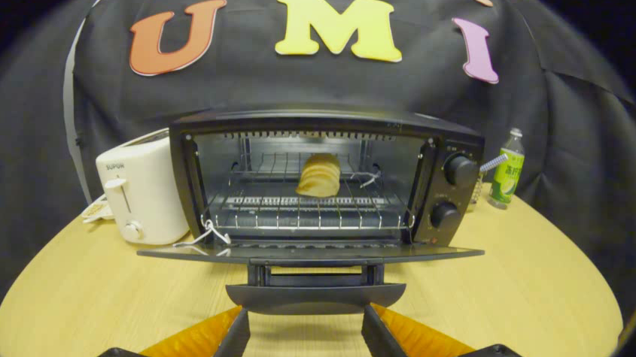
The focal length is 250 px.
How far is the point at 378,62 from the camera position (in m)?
0.589

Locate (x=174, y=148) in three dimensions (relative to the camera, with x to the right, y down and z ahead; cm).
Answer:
(-13.4, -3.9, 20.5)

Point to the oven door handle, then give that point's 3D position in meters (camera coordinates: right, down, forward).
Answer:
(315, 296), at (-0.001, 0.078, 0.127)

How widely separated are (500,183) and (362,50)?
50.5cm

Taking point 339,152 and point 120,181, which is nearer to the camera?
point 120,181

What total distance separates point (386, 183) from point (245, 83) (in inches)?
18.09

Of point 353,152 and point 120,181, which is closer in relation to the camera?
point 120,181

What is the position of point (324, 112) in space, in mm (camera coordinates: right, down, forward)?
(6, -68, 212)

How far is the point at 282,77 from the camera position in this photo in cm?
57.9

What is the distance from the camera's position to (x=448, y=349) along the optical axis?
0.071 metres

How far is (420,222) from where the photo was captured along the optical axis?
25.7 centimetres

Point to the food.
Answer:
[318, 175]

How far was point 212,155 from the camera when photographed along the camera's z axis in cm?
26.6

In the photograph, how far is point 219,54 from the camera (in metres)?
0.542

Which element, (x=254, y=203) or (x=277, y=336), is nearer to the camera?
(x=277, y=336)

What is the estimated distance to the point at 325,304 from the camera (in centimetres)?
12.9

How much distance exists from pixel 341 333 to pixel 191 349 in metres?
0.154

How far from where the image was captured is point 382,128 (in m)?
0.215

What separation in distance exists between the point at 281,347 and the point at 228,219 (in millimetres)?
189
